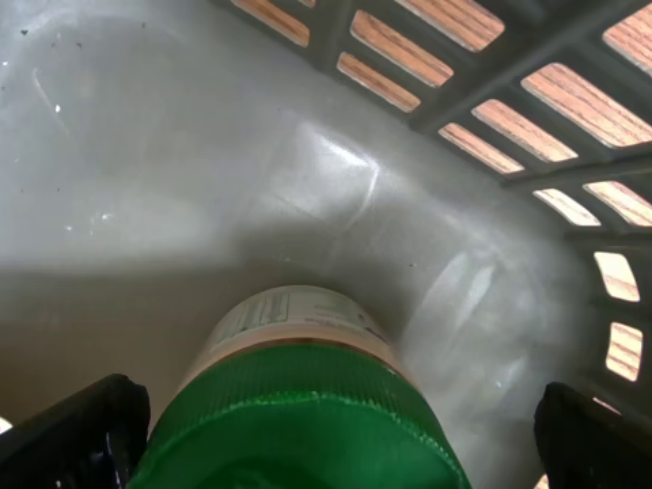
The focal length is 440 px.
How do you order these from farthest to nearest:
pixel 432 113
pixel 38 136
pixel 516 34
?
pixel 38 136, pixel 432 113, pixel 516 34

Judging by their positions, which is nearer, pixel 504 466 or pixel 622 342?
pixel 622 342

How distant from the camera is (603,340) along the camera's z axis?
0.14m

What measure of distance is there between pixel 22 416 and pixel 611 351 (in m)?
0.20

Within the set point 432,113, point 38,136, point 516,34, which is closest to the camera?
point 516,34

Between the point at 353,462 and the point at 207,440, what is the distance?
0.02m

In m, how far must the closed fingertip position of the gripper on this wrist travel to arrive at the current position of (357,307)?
0.06

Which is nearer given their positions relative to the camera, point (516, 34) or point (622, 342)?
point (516, 34)

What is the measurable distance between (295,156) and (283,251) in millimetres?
33

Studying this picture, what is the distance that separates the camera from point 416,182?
0.497 ft

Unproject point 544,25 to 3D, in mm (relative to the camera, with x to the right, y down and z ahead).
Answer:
(34, -35, 68)

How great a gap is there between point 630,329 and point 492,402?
0.179 ft

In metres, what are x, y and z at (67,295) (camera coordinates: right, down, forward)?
(-0.087, 0.017, 0.150)

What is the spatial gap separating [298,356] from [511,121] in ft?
0.24

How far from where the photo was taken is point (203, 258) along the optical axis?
15.2 centimetres

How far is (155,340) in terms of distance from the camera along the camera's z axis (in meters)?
0.15

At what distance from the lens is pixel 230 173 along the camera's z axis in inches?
5.89

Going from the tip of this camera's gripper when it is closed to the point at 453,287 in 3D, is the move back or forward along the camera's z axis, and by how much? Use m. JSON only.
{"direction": "forward", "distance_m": 0.063}

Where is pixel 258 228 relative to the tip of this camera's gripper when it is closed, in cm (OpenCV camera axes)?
(-2.5, -3.9, 5.7)

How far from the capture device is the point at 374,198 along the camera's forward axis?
153 millimetres

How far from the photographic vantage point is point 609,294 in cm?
13.9

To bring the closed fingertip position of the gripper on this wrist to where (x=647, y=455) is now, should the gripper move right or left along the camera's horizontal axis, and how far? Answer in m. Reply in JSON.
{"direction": "right", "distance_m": 0.045}

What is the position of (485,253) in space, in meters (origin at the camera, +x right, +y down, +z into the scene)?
(0.058, 0.003, 0.157)

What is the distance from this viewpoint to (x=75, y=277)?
15.0 cm

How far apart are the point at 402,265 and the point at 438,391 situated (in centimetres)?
4.9

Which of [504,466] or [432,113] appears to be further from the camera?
[504,466]

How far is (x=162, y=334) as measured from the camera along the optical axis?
0.15 m
